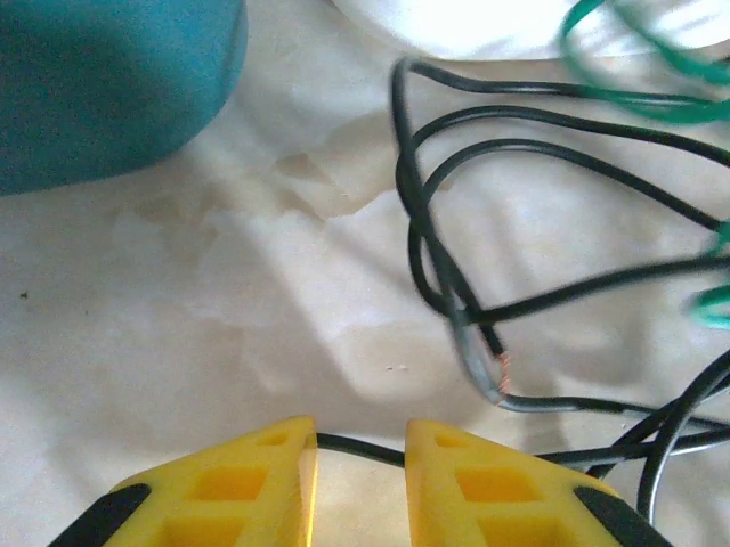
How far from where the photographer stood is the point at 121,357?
0.102 meters

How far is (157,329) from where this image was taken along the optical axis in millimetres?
104

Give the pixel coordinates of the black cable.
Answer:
[456, 308]

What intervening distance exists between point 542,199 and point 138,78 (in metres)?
0.098

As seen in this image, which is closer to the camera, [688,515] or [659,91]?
[688,515]

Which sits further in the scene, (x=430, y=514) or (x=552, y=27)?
(x=552, y=27)

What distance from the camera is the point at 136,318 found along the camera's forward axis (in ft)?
0.342

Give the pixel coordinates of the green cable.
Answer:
[682, 113]

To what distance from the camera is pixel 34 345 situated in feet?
0.331

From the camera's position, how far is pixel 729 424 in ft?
0.346

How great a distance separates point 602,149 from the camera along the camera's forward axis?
125 mm

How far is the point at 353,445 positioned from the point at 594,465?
5.5cm

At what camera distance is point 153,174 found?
114 mm

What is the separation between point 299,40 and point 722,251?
12.9 centimetres

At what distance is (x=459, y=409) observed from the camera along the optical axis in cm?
10.3

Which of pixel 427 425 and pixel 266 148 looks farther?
pixel 266 148

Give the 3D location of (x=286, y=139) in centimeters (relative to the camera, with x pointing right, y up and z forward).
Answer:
(-1.9, 3.7, 12.0)

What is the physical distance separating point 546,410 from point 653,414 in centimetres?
2.5

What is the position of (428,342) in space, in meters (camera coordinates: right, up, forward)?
(0.017, -0.016, 0.107)
